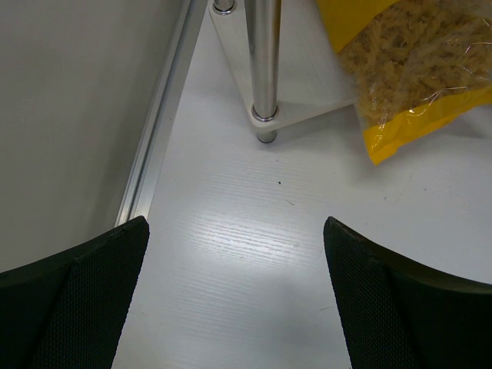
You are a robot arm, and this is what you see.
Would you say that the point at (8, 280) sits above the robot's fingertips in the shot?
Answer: No.
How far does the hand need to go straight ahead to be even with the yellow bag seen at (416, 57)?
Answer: 20.5 cm.
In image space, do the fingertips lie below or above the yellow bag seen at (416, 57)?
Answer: Below.
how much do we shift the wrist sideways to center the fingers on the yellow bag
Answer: Right 17.2 cm.
